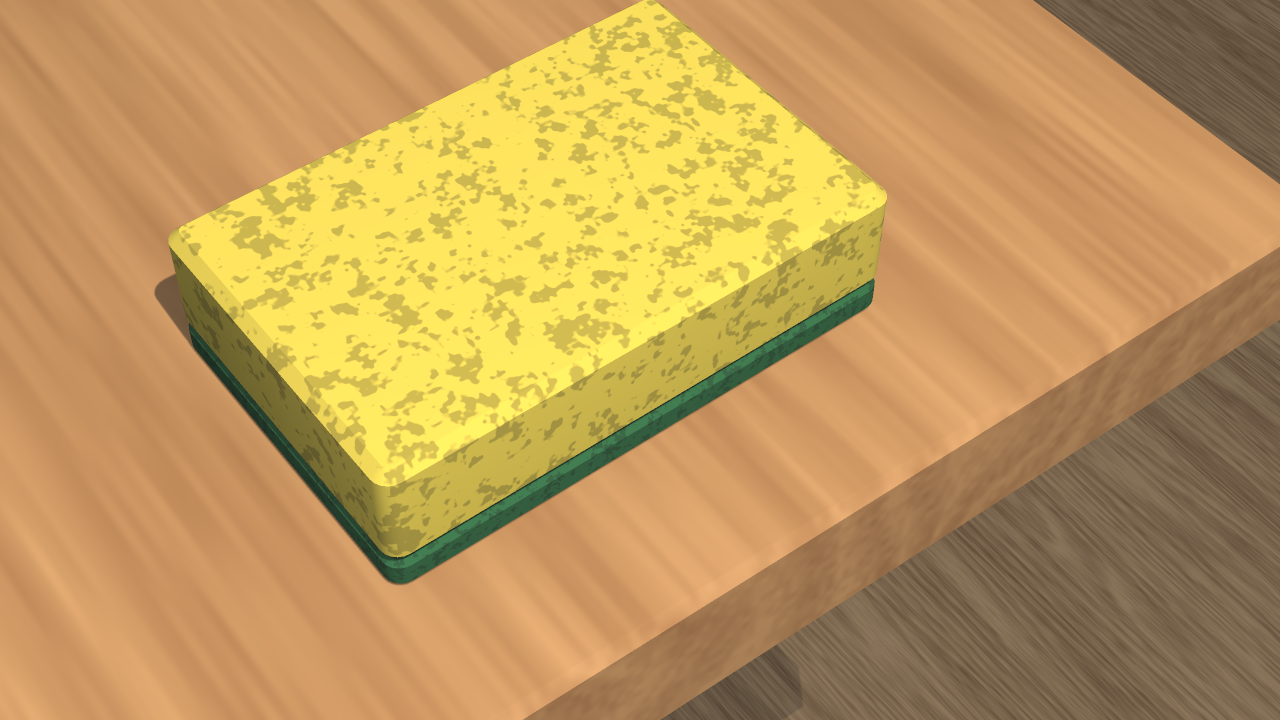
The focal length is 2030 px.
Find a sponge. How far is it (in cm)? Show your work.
Location: (526, 280)
Edge pixels: (259, 425), (787, 108)
Apparent size = sqrt((787 - 259)^2 + (425 - 108)^2) = 616 px
True size ≈ 10.3 cm
Depth = focal length * true size / apparent size = 2030 * 10.3 / 616 = 33.9 cm
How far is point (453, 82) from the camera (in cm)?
39.0
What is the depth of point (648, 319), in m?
0.313
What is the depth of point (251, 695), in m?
0.301
